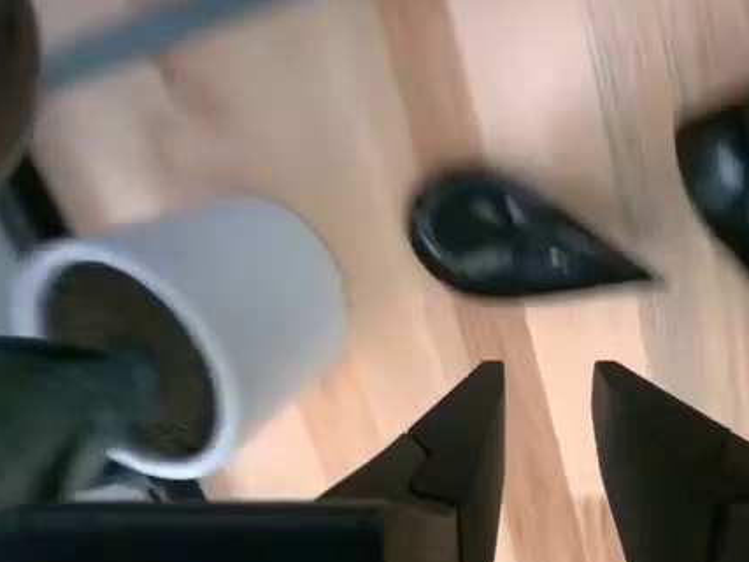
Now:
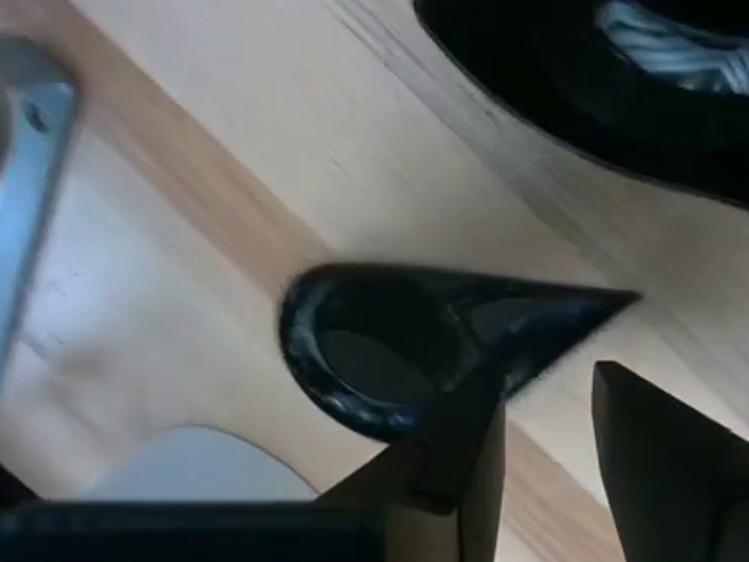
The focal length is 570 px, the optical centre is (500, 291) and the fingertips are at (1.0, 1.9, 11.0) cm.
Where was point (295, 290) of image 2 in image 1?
[438, 177]
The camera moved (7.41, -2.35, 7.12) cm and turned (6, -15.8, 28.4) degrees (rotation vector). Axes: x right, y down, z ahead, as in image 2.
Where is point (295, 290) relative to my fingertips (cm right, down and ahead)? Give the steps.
In image 1: (438, 177)
Lens distortion: small
With the camera's turn undone = (438, 177) rotated by (-6, 15.8, -28.4) degrees = (558, 241)
Disparity in x = 558 - 295 = 263 px
Pixels from centre = 558 - 500 = 58 px
Depth = (focal length * move right - pixels from centre * move ahead) / disparity = (570 * 7.41 - 58 * 7.12) / 263 = (4223.7 - 412.96) / 263 = 3810.74 / 263 = 14.5 cm
Right of the camera = (x - centre x) * depth / focal length = (295 - 500) * 14.5 / 570 = -5.2 cm
Down from the camera = (y - centre y) * depth / focal length = (290 - 291) * 14.5 / 570 = 0.0 cm
Offset = (right, down, depth) - fingertips = (-5.2, 0.0, 14.5) - (1.0, 1.9, 11.0) = (-6.2, -1.9, 3.5) cm
Is that point where the fingertips would close? no
